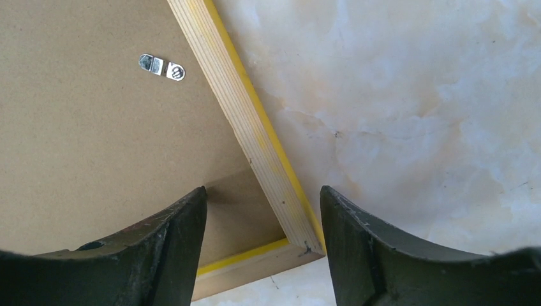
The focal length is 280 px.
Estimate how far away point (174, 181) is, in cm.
15.9
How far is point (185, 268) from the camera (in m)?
0.11
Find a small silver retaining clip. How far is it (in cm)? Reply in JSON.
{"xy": [152, 64], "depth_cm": 14.4}
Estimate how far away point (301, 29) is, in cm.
13.4
